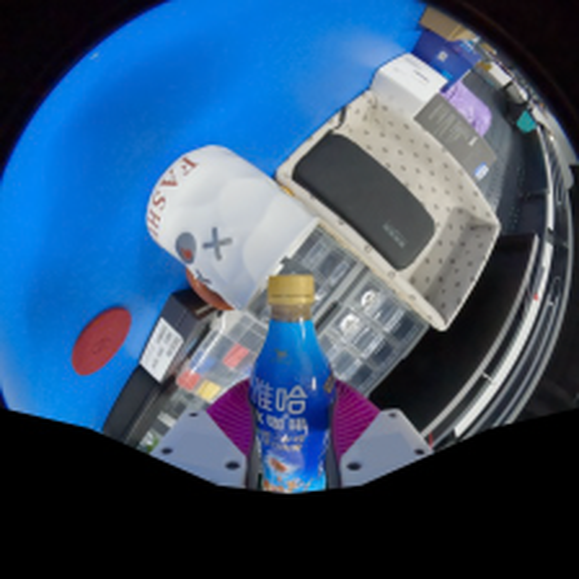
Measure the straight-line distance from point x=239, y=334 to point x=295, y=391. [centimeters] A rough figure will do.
25 centimeters
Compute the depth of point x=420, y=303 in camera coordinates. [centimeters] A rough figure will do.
29 centimeters
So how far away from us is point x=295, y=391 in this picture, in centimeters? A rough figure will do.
10 centimeters
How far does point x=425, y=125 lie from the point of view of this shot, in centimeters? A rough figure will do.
29 centimeters
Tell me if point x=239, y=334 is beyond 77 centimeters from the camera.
no
